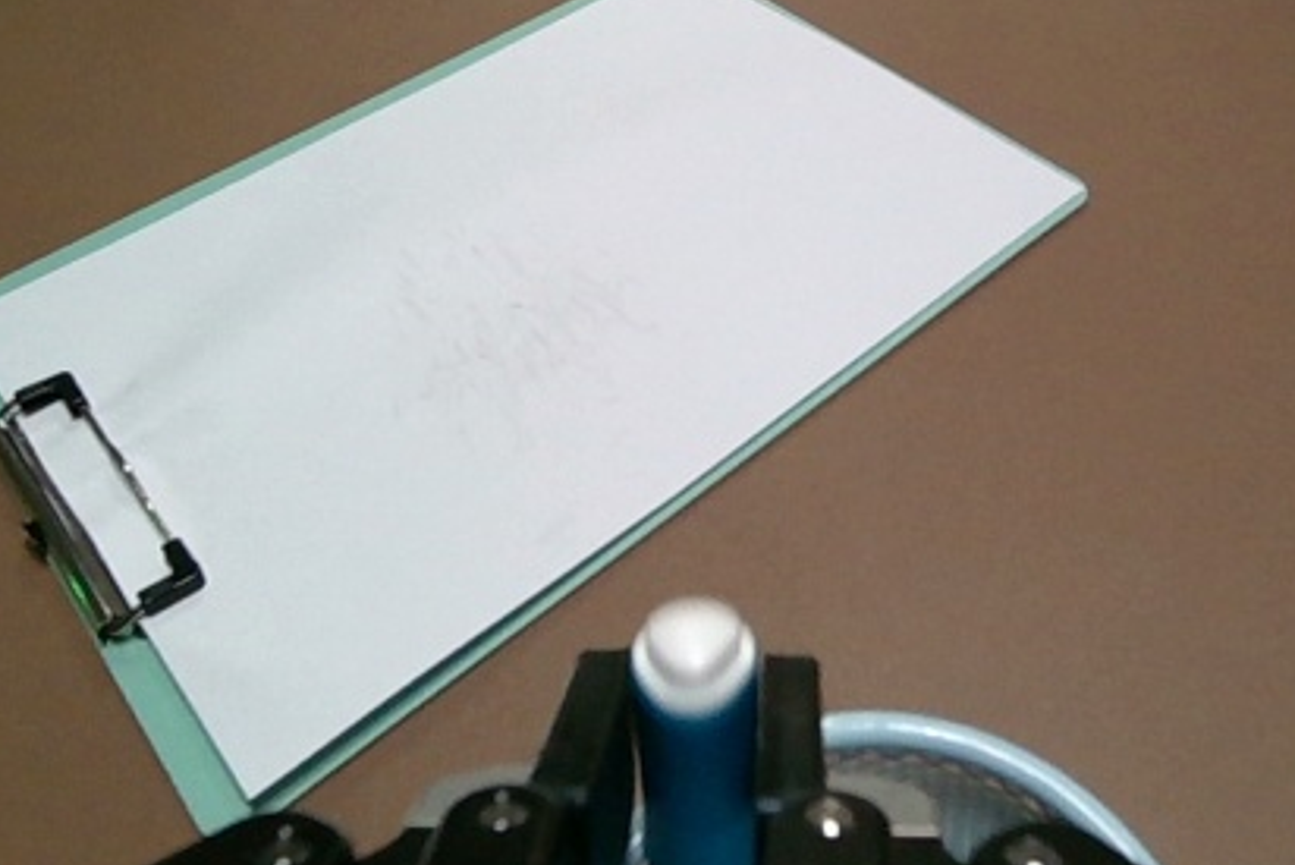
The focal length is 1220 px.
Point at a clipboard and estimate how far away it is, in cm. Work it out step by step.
Location: (325, 416)
Opposite edges: (65, 584), (935, 99)
Span in the image = sqrt((935 - 65)**2 + (584 - 99)**2) = 996 px
Real span ~ 30.8 cm
Distance from the camera = focal length * real span / span in the image = 1220 * 30.8 / 996 = 37.7 cm
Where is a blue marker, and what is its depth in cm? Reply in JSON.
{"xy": [696, 662], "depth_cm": 14.5}
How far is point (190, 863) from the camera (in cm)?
10.9
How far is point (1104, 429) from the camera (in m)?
0.337
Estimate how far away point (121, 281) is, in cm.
38.8
